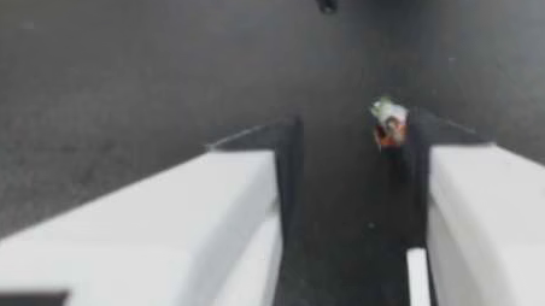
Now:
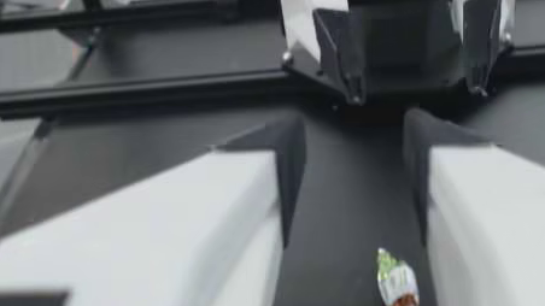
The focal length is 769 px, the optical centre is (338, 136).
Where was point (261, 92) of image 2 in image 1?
out of view
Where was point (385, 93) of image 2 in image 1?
out of view
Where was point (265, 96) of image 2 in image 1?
out of view
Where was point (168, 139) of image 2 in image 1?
out of view
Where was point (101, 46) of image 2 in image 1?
out of view
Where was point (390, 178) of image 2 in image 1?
out of view
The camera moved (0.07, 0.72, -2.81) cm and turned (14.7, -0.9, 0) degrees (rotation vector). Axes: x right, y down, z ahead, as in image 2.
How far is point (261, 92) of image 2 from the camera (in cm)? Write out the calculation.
Same point in image 1: out of view, so can't triangulate
Estimated depth ≈ 68.3 cm
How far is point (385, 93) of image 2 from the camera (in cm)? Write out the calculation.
Same point in image 1: out of view, so can't triangulate
Estimated depth ≈ 64.5 cm
